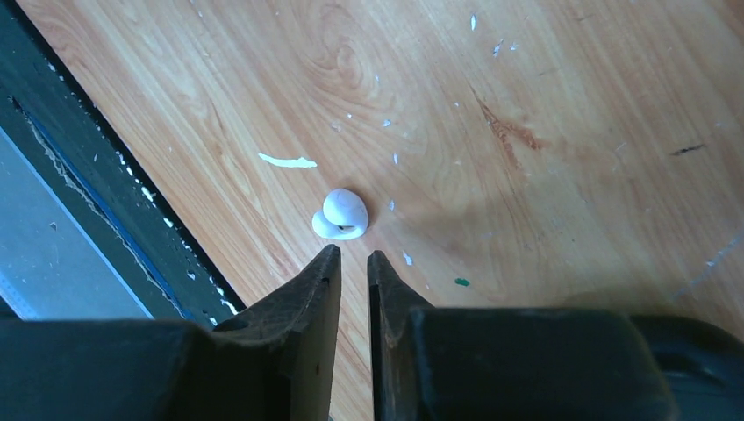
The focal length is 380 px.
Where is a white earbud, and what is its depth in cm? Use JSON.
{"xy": [340, 216], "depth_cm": 15.9}
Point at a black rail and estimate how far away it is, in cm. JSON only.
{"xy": [97, 202], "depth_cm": 28.6}
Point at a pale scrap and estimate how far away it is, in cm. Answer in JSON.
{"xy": [288, 161], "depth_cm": 17.6}
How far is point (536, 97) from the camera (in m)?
0.12
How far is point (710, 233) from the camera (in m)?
0.11
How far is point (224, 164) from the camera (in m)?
0.20
